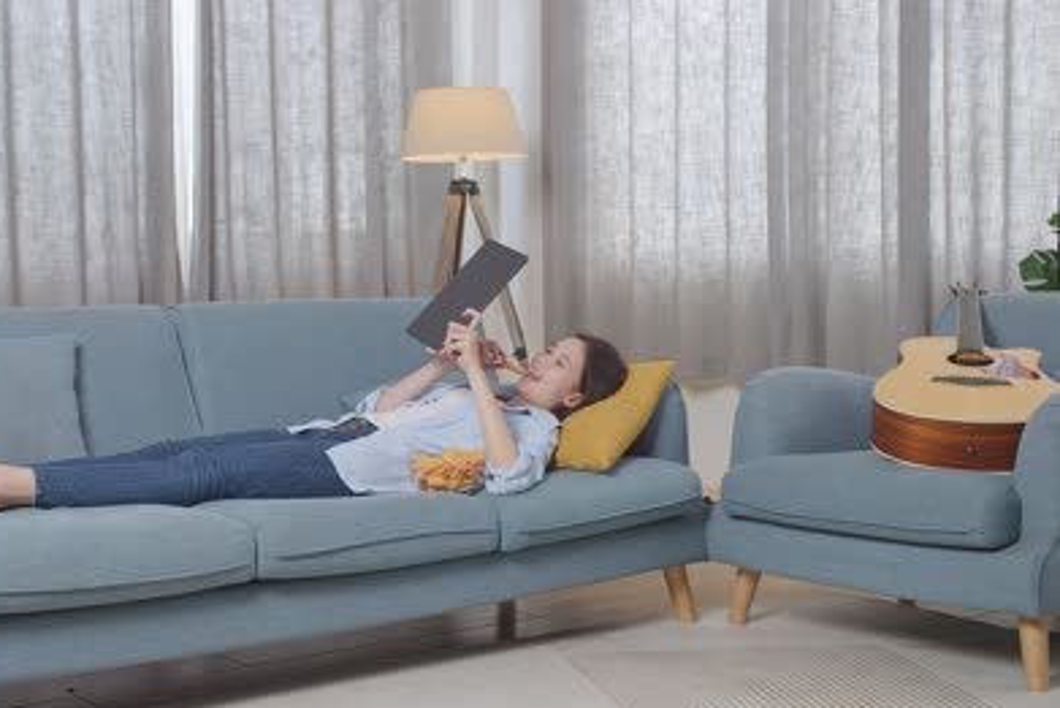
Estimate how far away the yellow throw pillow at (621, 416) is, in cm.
396.3
